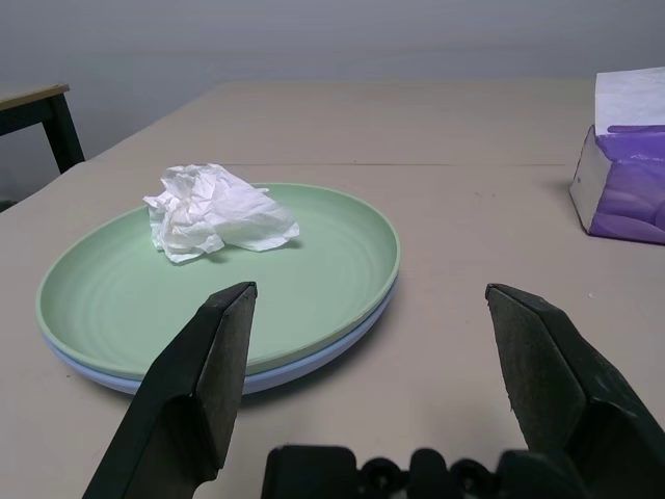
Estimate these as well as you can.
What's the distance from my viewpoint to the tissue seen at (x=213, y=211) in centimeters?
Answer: 24.8 cm
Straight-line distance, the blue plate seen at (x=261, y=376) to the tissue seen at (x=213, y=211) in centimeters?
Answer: 12.5 cm
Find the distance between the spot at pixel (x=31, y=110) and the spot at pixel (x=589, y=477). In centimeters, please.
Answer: 118.9 cm
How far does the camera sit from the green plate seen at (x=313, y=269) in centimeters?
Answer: 23.9 cm
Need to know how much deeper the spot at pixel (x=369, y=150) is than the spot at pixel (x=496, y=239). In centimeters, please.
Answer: 19.0 cm
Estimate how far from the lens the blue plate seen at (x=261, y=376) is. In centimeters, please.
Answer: 15.8 cm
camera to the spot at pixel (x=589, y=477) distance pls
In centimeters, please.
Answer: 7.3 cm
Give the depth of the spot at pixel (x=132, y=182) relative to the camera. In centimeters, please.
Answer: 41.1 cm
